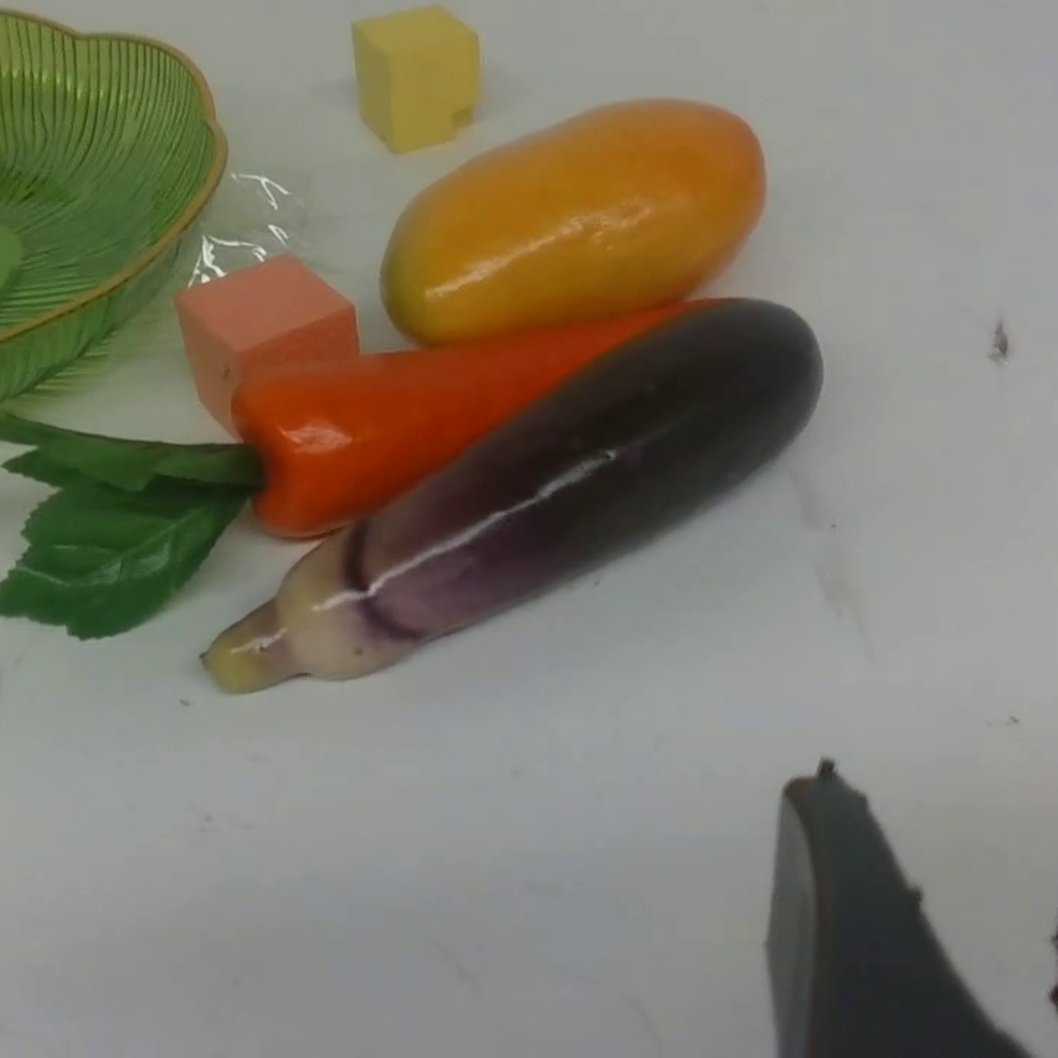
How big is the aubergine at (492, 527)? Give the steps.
Real size ≈ 16.4 cm
Opposite edges: (223, 690), (813, 333)
Size in the image = √((813 - 223)² + (690 - 333)²) = 690 px
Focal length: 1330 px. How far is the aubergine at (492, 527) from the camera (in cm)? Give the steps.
Depth = focal length · real size / size in the image = 1330 · 16.4 / 690 = 31.6 cm
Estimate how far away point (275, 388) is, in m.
0.31
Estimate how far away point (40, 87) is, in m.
0.48
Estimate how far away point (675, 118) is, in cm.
36.9
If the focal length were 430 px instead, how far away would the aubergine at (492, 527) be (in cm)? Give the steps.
Depth = focal length · real size / size in the image = 430 · 16.4 / 690 = 10.2 cm
